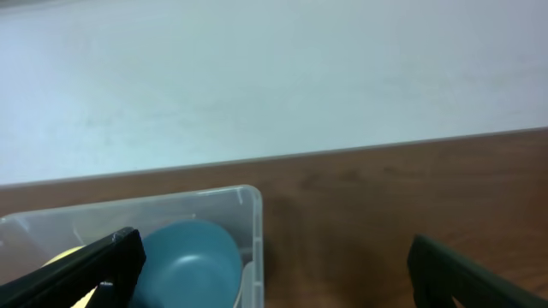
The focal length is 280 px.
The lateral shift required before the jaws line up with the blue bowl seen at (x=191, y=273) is 0.12 m left.
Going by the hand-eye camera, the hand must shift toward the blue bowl down.
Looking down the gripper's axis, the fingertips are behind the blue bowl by 0.22 m.
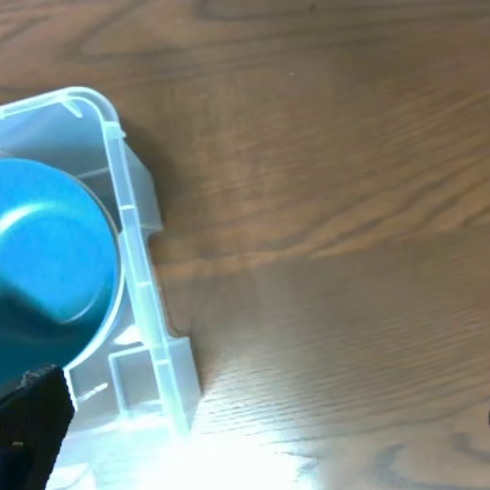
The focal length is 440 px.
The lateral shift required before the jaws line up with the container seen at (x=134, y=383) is 0.13 m left.
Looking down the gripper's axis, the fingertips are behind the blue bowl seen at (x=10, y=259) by 0.27 m.
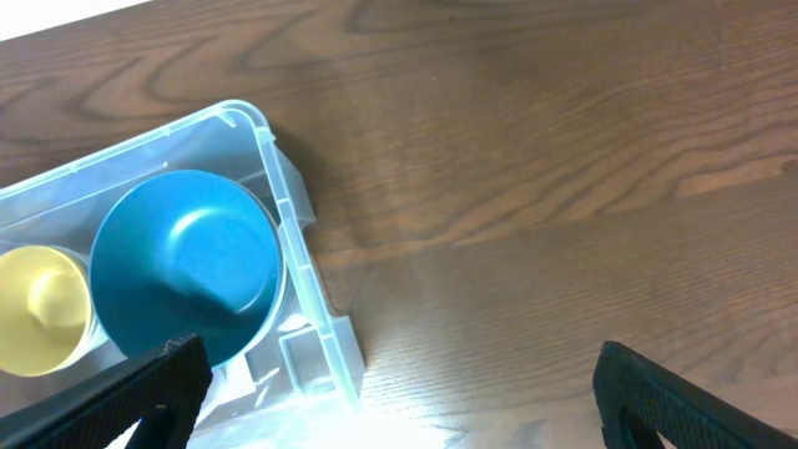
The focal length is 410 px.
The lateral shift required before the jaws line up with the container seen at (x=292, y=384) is 0.11 m left.
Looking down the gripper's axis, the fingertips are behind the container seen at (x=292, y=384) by 0.23 m.
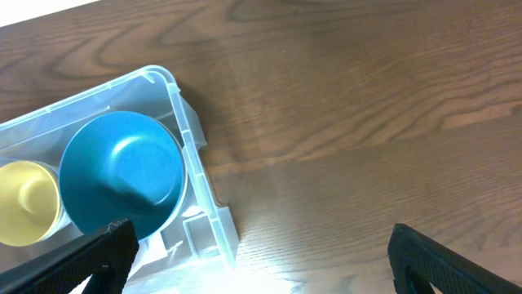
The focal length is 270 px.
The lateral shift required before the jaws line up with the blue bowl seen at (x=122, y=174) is 0.21 m left.
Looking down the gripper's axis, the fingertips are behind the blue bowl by 0.27 m.
